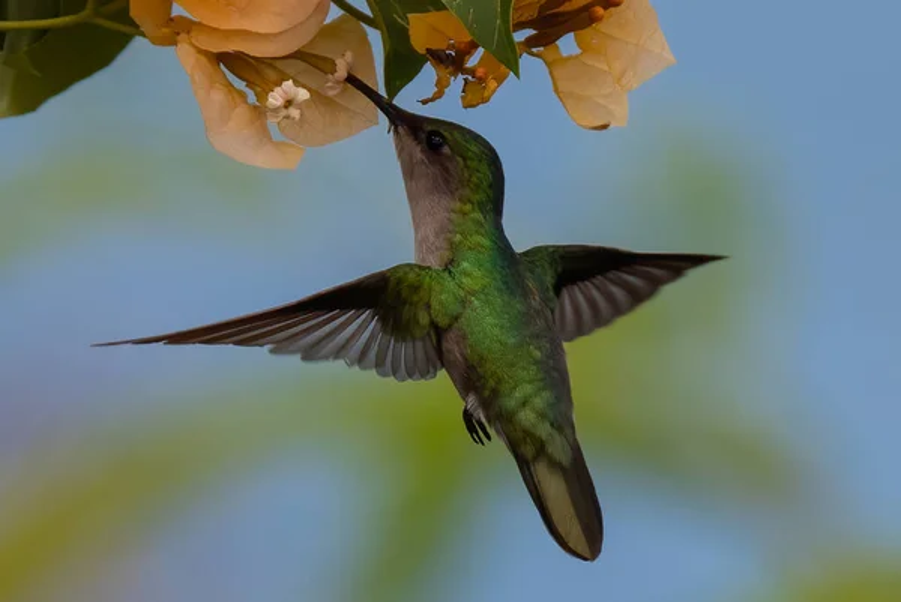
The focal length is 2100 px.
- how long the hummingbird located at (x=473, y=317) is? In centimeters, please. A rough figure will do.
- It measures roughly 8 cm.
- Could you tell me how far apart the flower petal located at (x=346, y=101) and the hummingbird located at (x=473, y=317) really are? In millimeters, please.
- Looks like 61 mm.
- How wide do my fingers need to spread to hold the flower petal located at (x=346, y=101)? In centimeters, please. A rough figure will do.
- Somewhere near 2 cm.
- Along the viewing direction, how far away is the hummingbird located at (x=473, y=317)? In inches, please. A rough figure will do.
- Roughly 14 in from the viewpoint.
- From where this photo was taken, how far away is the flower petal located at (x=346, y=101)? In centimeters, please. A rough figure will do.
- 31 cm, roughly.
